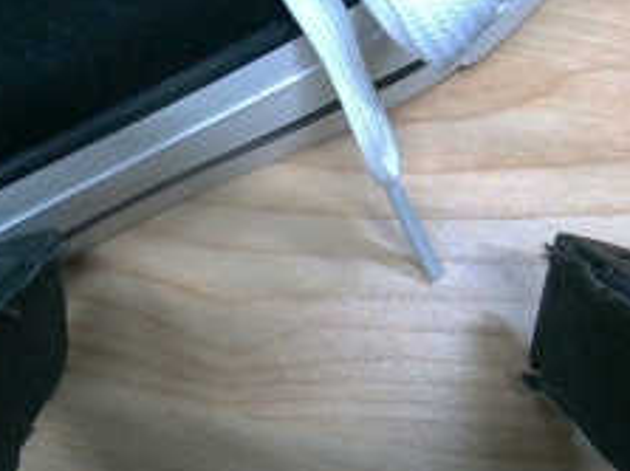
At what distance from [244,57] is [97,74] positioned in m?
0.023

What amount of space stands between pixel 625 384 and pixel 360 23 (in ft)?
0.215

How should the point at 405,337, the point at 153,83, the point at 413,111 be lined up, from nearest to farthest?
the point at 153,83, the point at 405,337, the point at 413,111

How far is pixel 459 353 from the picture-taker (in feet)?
0.355

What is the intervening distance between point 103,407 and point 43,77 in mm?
53

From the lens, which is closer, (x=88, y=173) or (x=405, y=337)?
(x=88, y=173)

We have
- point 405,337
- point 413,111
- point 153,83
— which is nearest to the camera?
point 153,83

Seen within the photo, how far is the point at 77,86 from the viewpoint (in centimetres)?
8.1

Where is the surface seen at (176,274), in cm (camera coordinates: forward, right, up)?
(10.9, -2.5, -0.7)

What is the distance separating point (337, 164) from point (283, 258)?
24mm

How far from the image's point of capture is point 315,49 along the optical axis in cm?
10.0

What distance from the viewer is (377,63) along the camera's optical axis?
4.44 inches

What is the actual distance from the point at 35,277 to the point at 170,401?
0.035 metres

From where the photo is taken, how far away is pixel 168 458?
0.310 ft

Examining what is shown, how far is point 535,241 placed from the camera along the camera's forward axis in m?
0.120

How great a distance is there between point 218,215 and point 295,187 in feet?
0.053

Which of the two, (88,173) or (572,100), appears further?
(572,100)

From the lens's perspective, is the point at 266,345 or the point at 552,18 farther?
the point at 552,18

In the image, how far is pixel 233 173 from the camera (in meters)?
0.117

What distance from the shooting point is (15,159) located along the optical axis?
0.263 ft

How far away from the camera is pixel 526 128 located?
13.3 cm

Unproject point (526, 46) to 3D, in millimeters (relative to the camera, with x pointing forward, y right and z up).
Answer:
(144, 47, 42)

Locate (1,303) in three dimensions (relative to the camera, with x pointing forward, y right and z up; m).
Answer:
(0.064, -0.035, -0.008)
